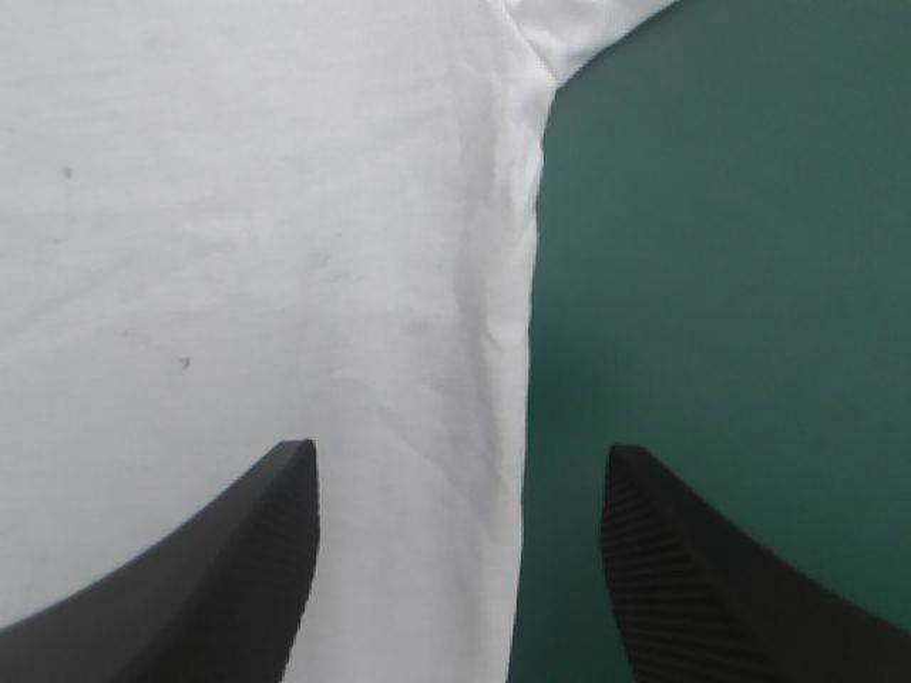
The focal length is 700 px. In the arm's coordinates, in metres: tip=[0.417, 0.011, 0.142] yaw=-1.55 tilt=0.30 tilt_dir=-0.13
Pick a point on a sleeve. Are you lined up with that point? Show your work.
Sleeve: pixel (567, 32)
Spot straight below the gripper: (448, 417)
Gap right in the picture ≈ 0.027 m
Gap up in the picture ≈ 0.096 m
Picture right, in the arm's axes = (cos(yaw), sin(yaw)) = (cos(-1.55), sin(-1.55)) = (0.021, -1.000)
Picture up, in the arm's axes = (-sin(yaw), cos(yaw)) = (1.000, 0.021)
Move = gap right * picture right + gap up * picture up = 0.027 * (0.021, -1.000) + 0.096 * (1.000, 0.021) = (0.097, -0.025) m
New position = tip + move = (0.417, 0.011) + (0.097, -0.025) = (0.514, -0.014) m
Length of the move = sqrt(0.097^2 + (-0.025)^2) = 0.100 m
Lined up (within 0.02 m)? 0.100 >= 0.02, so no
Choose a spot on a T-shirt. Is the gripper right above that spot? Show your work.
T-shirt: pixel (266, 199)
Spot straight below the gripper: (448, 417)
Gap right in the picture ≈ -0.047 m
Gap up in the picture ≈ 0.054 m
Picture right, in the arm's axes = (cos(yaw), sin(yaw)) = (cos(-1.55), sin(-1.55)) = (0.021, -1.000)
Picture up, in the arm's axes = (-sin(yaw), cos(yaw)) = (1.000, 0.021)
Move = gap right * picture right + gap up * picture up = -0.047 * (0.021, -1.000) + 0.054 * (1.000, 0.021) = (0.053, 0.048) m
New position = tip + move = (0.417, 0.011) + (0.053, 0.048) = (0.470, 0.059) m
Length of the move = sqrt(0.053^2 + 0.048^2) = 0.072 m
Lined up (within 0.02 m)? 0.072 >= 0.02, so no
